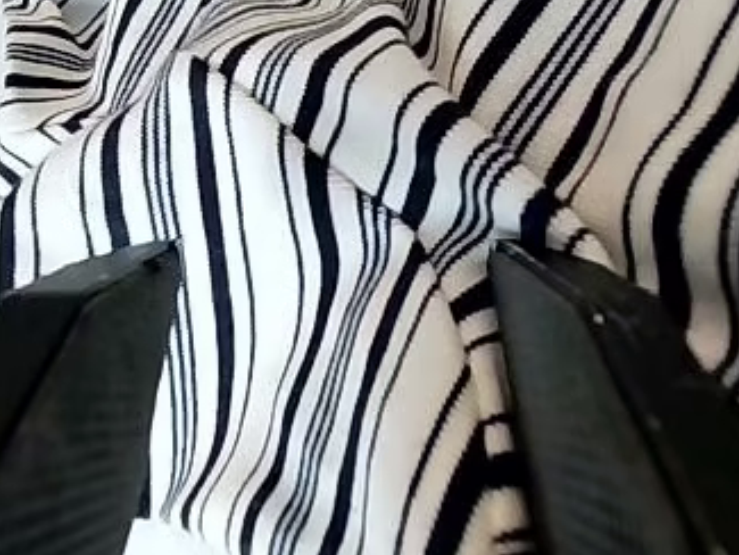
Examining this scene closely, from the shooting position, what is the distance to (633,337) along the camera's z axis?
70 millimetres

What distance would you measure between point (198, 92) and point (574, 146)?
64 mm

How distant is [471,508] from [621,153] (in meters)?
0.05

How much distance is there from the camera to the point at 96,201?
0.423 ft

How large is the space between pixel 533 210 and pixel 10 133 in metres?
0.16

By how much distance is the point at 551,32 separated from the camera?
101mm

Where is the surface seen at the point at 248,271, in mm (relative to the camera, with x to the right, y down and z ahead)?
(-20, -1, 112)

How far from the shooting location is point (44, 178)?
0.459ft

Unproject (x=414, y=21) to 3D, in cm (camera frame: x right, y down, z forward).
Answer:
(0.8, -4.4, 11.6)

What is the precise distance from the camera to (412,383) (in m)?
0.10

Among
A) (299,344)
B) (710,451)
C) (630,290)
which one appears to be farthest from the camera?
(299,344)

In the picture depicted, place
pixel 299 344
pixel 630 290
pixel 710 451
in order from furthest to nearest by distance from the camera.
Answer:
1. pixel 299 344
2. pixel 630 290
3. pixel 710 451

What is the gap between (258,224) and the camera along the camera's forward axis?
11.1 centimetres

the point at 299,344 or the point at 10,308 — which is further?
the point at 299,344

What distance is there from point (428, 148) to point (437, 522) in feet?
0.17

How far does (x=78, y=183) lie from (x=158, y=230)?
0.02 metres

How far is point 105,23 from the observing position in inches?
7.92

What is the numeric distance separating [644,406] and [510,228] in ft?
0.12

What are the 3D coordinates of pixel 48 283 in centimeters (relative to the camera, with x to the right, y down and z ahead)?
(-3.7, 0.1, 7.8)

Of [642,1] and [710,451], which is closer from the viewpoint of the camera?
[710,451]

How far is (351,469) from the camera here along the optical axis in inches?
3.79

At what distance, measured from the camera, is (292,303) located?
10.7cm

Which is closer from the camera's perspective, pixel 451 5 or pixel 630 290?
pixel 630 290
